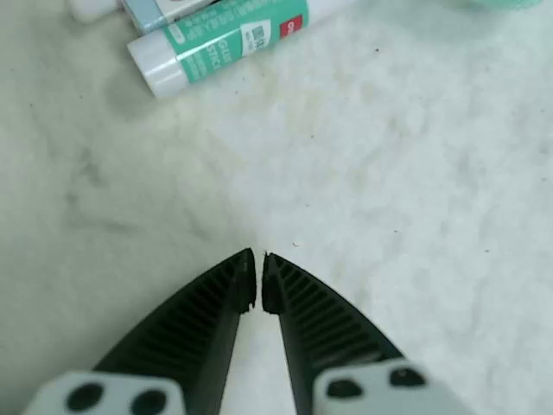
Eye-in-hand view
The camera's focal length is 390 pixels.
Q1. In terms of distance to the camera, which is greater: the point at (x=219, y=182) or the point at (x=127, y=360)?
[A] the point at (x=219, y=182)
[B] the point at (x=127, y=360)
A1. [A]

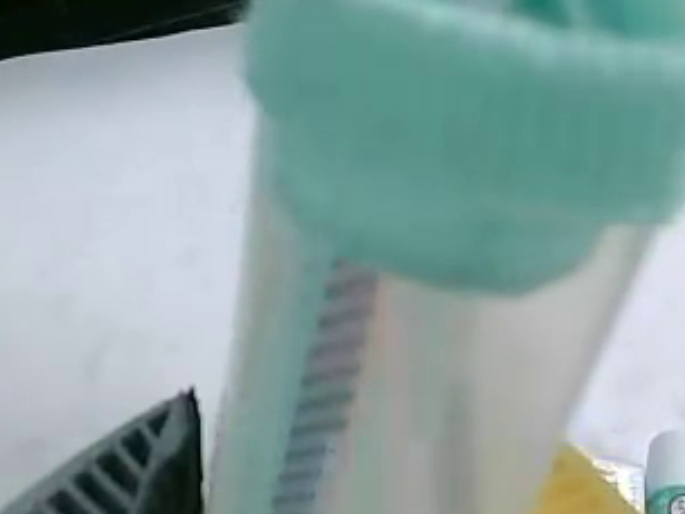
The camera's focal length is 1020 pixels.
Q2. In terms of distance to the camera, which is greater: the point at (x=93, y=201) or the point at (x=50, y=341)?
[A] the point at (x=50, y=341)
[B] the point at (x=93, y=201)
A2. [B]

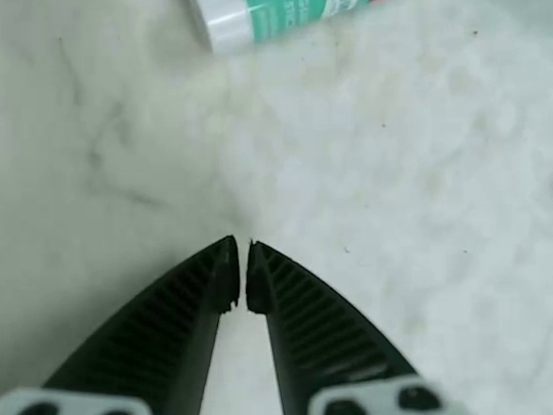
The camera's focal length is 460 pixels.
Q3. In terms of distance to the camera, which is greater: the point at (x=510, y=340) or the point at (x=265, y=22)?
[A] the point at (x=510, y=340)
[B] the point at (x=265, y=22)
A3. [A]

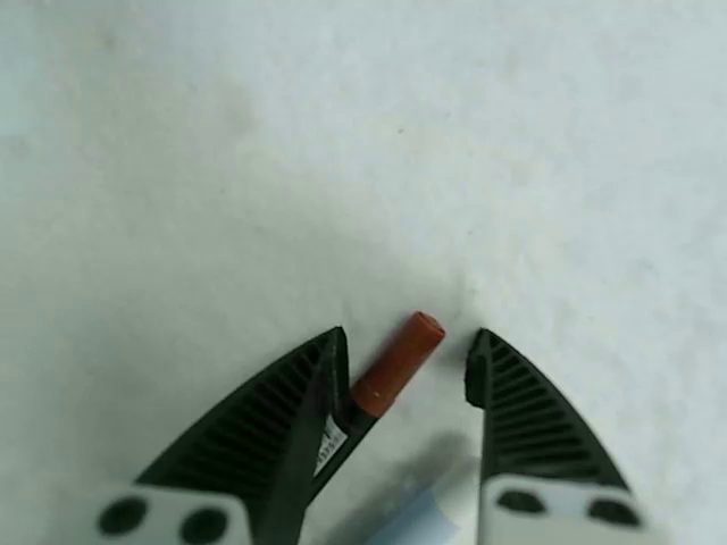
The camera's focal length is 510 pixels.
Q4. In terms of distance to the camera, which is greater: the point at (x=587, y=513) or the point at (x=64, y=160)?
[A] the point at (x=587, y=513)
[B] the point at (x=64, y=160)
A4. [B]

